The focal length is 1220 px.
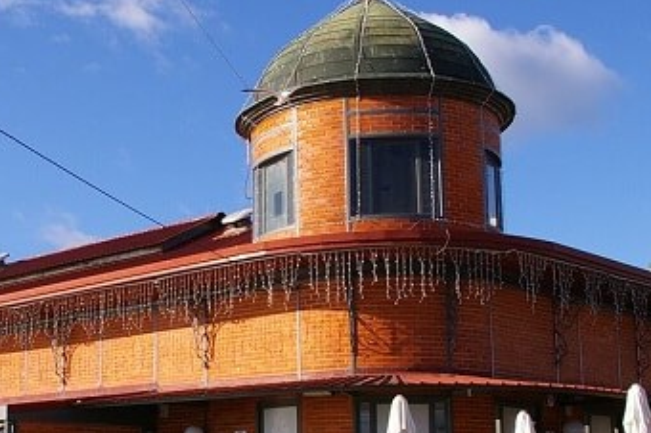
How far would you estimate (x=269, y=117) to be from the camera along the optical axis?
21.6 meters

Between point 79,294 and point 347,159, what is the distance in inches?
214

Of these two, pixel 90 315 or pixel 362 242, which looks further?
pixel 90 315

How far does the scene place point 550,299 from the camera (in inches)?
800

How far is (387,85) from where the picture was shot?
2049cm

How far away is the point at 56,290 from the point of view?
21966 mm

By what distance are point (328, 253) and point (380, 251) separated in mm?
759

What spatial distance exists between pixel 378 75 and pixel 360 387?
5703mm

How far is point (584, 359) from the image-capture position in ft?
68.8

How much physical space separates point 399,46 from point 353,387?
645 centimetres

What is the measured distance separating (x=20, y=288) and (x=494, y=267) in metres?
12.4

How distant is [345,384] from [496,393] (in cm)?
265

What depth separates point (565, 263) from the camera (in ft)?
65.1

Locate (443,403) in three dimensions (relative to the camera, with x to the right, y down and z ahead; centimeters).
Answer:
(172, 276, 1816)

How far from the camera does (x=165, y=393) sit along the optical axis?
1889cm

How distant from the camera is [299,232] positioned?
66.8 ft

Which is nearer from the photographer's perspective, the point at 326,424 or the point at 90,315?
the point at 326,424

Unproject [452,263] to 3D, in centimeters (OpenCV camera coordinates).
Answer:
(188, 71, 1858)

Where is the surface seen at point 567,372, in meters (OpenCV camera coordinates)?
(3.90, 2.55, 20.35)

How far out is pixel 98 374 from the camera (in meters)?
21.3
